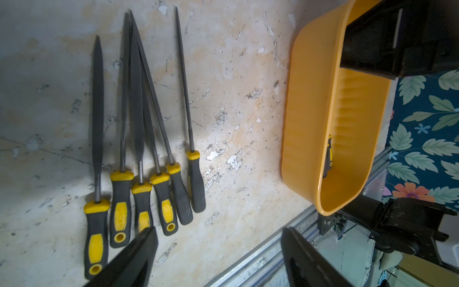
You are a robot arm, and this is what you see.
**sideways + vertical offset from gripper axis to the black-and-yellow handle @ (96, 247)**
left 101 mm; down 39 mm

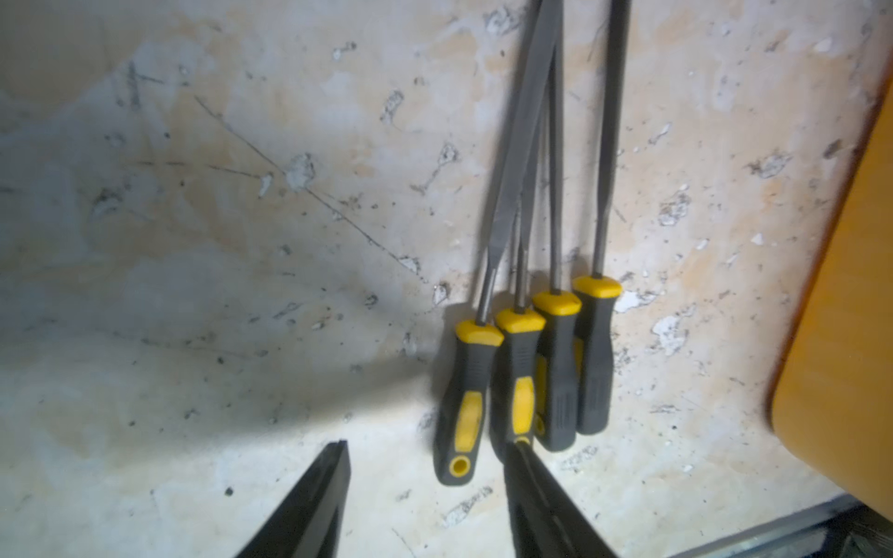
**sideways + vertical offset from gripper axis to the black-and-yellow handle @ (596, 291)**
right 60 mm; up 33 mm

